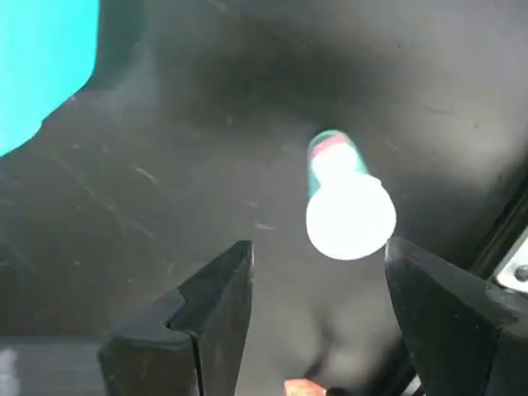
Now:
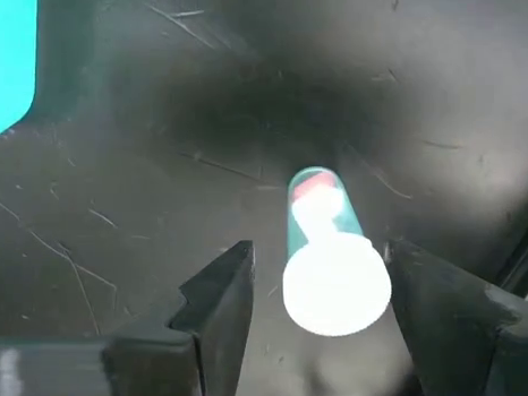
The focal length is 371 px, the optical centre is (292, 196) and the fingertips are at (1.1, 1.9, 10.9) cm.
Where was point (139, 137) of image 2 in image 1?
[180, 104]
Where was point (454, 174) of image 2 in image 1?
[452, 139]
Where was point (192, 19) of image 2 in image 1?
[230, 1]
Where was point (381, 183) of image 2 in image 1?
[387, 145]
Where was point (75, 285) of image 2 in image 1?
[120, 235]
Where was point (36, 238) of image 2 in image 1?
[91, 193]
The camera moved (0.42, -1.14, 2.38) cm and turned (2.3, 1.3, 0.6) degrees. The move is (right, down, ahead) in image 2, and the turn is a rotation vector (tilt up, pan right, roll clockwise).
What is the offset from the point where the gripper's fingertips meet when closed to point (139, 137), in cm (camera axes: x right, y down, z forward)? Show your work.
Same point in image 1: (180, 104)
Lens distortion: small
Corrected for the turn = (180, 104) rotated by (-2.3, -1.3, -0.6) degrees = (171, 120)
Shift in x = 171 - 139 = 32 px
Pixels from centre = 171 - 292 = -121 px
Depth = (focal length * move right - pixels from centre * move ahead) / shift = (371 * 0.42 - (-121) * 2.38) / 32 = (155.82 - (-287.98)) / 32 = 443.8 / 32 = 13.9 cm
Right of the camera = (x - centre x) * depth / focal length = (139 - 292) * 13.9 / 371 = -5.7 cm
Down from the camera = (y - centre y) * depth / focal length = (137 - 196) * 13.9 / 371 = -2.2 cm
Offset = (right, down, depth) - fingertips = (-5.7, -2.2, 13.9) - (1.1, 1.9, 10.9) = (-6.8, -4.1, 3.0) cm
Is that point where the fingertips would close? no
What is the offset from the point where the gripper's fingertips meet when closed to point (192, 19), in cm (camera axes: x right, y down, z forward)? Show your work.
Same point in image 1: (230, 1)
Lens distortion: small
Corrected for the turn = (230, 1) rotated by (-2.3, -1.3, -0.6) degrees = (221, 20)
Shift in x = 221 - 192 = 29 px
Pixels from centre = 221 - 292 = -71 px
Depth = (focal length * move right - pixels from centre * move ahead) / shift = (371 * 0.42 - (-71) * 2.38) / 29 = (155.82 - (-168.98)) / 29 = 324.8 / 29 = 11.2 cm
Right of the camera = (x - centre x) * depth / focal length = (192 - 292) * 11.2 / 371 = -3.0 cm
Down from the camera = (y - centre y) * depth / focal length = (19 - 196) * 11.2 / 371 = -5.3 cm
Offset = (right, down, depth) - fingertips = (-3.0, -5.3, 11.2) - (1.1, 1.9, 10.9) = (-4.1, -7.2, 0.3) cm
Is that point where the fingertips would close? no
